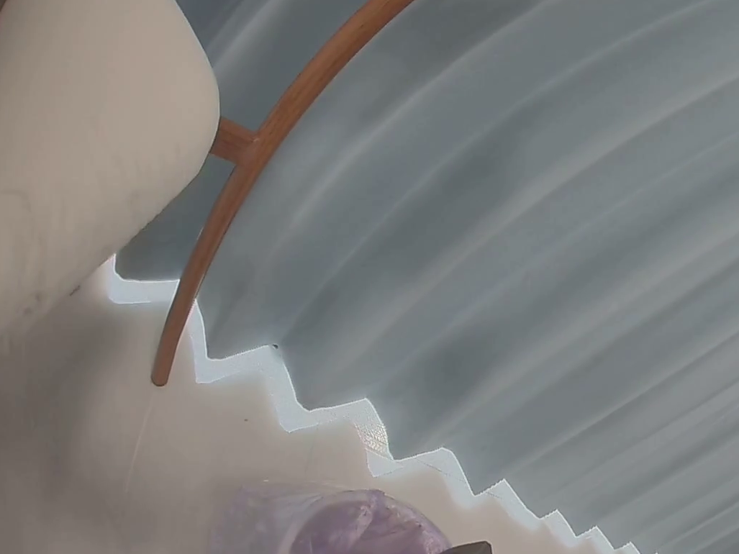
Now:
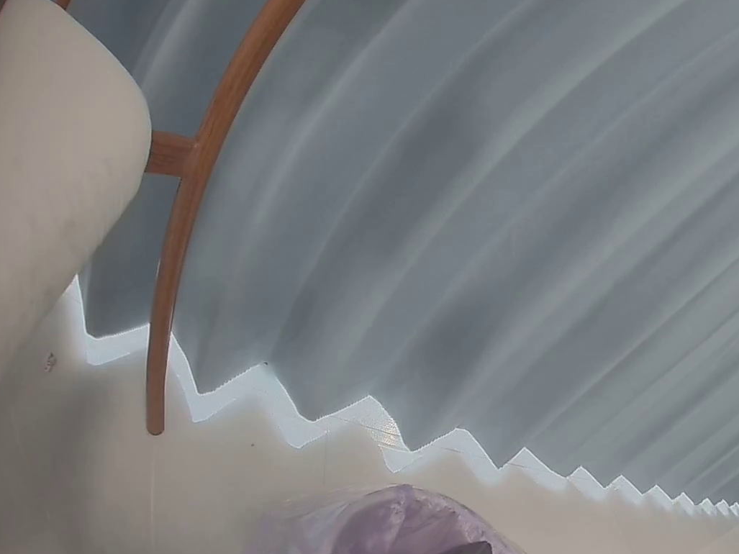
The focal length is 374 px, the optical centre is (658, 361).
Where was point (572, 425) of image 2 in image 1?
[554, 466]
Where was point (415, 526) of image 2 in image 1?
[381, 531]
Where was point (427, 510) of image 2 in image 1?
[394, 519]
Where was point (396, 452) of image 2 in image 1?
[380, 458]
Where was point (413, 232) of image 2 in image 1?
[437, 258]
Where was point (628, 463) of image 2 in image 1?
[605, 515]
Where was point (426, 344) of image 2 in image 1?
[429, 363]
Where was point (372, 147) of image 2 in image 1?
[415, 174]
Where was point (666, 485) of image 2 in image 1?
[640, 543]
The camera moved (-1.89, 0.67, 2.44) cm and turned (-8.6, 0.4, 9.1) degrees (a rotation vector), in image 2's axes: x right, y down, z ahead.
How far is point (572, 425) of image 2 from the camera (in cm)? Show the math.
Same point in image 1: (554, 466)
Lens distortion: small
Corrected for the turn = (554, 466) rotated by (8.6, -0.4, -9.1) degrees = (568, 422)
Disparity in x = 568 - 572 = -4 px, too small to triangulate
Depth by eye: about 87.0 cm
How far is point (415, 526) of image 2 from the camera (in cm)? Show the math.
Same point in image 1: (381, 531)
Lens distortion: too large to triangulate
Depth by eye: about 32.7 cm
